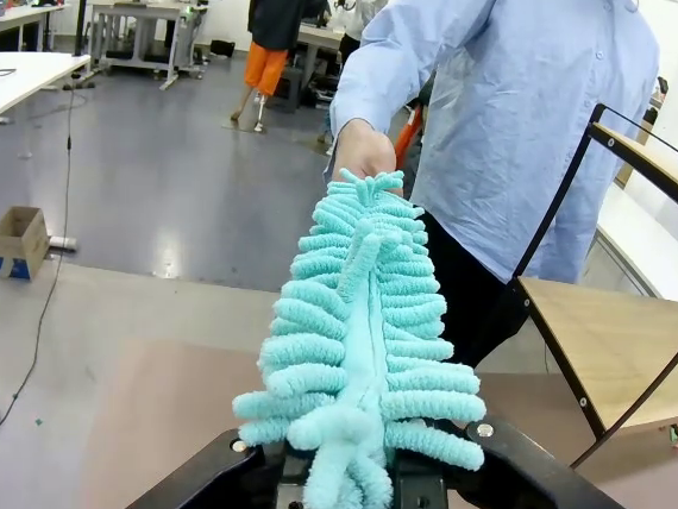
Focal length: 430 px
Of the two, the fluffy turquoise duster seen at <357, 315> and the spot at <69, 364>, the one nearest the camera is the fluffy turquoise duster seen at <357, 315>.
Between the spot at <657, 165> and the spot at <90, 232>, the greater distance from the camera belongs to the spot at <90, 232>.
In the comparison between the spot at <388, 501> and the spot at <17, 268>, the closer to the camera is the spot at <388, 501>.
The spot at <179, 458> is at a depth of 34.1 centimeters.
